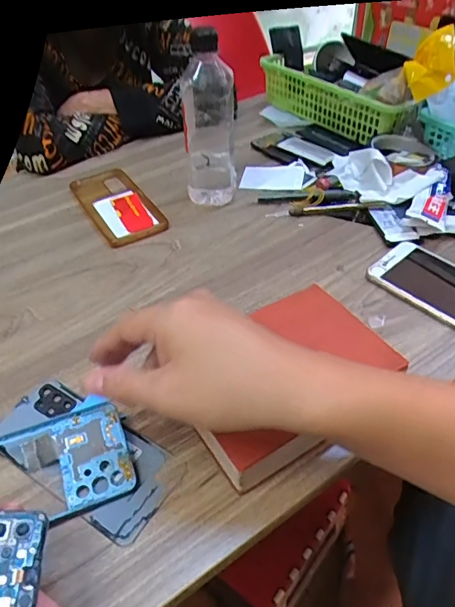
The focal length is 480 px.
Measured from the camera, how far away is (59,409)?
15.79 inches

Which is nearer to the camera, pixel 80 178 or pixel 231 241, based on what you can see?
pixel 231 241

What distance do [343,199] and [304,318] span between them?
261mm

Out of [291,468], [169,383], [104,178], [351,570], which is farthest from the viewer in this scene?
[351,570]

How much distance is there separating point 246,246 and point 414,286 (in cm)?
21.8

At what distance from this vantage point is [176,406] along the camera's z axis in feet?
0.922

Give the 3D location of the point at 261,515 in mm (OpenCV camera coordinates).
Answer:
(23, 147, 337)

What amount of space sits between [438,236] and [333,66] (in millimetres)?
476

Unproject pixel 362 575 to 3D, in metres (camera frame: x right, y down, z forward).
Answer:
(0.218, 0.440, 0.783)

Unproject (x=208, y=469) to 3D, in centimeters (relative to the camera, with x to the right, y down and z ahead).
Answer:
(-1.4, 12.3, 36.1)

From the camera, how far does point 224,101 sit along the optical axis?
0.535 m

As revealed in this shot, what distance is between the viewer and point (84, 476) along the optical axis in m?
0.353

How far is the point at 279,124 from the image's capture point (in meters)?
0.786

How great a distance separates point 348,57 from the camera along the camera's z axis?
0.843 meters

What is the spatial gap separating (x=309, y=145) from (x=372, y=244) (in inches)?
8.94

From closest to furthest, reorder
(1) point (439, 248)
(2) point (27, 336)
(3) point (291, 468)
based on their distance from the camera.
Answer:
(3) point (291, 468) → (2) point (27, 336) → (1) point (439, 248)

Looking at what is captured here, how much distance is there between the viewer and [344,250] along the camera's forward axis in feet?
1.779

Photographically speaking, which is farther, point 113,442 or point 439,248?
point 439,248

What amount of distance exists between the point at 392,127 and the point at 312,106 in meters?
0.149

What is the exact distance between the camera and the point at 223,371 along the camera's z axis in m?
0.274

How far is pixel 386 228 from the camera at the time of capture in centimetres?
56.0

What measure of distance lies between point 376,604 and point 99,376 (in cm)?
71.3

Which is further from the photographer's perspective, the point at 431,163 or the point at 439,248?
the point at 431,163
